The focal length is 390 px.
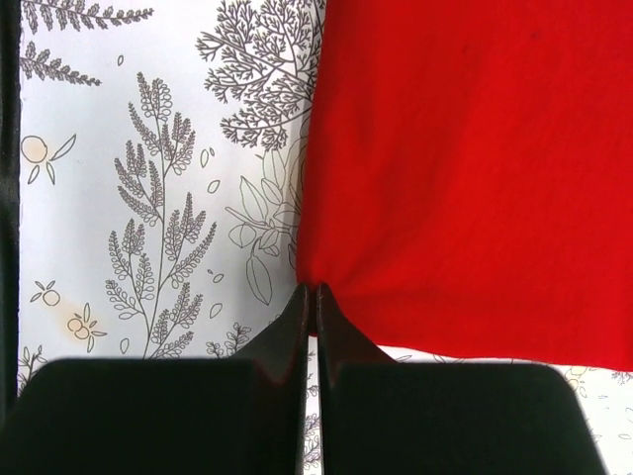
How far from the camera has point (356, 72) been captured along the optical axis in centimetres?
13.1

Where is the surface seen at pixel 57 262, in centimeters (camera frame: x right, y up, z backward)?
(-9.2, -0.7, -13.6)

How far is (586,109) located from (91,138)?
0.580ft

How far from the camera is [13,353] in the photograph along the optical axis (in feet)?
0.465

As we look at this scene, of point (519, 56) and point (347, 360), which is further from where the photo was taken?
point (519, 56)

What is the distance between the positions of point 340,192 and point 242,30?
0.207 feet

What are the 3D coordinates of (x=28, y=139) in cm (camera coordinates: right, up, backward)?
(-9.4, 3.4, -12.5)

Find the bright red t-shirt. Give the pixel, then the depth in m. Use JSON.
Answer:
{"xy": [475, 168], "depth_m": 0.144}

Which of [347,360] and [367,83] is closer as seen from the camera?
[347,360]

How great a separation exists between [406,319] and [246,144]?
0.298 ft

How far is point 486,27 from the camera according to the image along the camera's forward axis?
13.0 cm

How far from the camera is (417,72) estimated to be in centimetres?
13.3

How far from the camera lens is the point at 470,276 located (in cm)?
15.5

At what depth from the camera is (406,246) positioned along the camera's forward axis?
5.79 inches

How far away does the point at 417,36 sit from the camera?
0.129m

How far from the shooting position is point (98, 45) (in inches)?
4.80

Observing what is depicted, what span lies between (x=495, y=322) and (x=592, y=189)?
6.5 cm
